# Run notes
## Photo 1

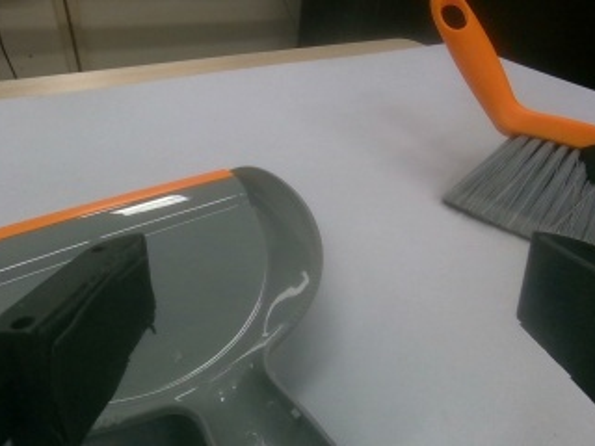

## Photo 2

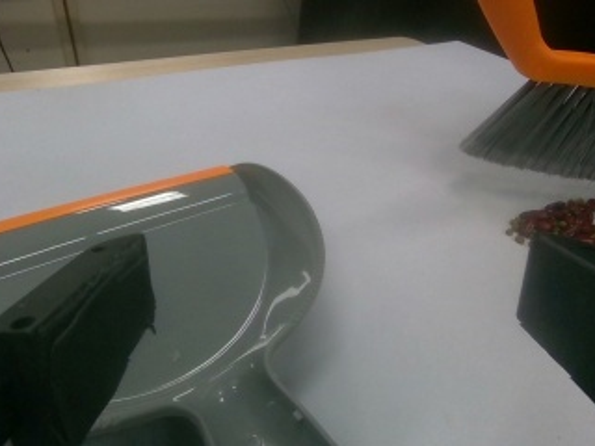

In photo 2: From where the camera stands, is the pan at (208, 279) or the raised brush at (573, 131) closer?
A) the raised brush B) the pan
B
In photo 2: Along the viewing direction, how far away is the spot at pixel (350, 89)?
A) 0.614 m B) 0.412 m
B
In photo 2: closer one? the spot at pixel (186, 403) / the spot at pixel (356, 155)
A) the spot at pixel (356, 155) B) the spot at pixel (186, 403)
B
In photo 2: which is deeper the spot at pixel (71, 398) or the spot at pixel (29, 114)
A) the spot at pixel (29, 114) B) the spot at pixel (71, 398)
A
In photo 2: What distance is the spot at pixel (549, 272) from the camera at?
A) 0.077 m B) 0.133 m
A
